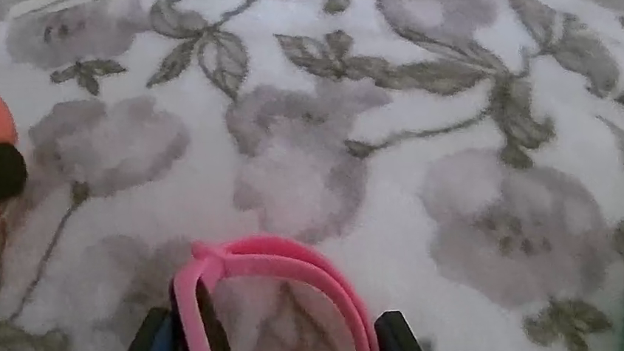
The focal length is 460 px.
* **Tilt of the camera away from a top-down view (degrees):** 28
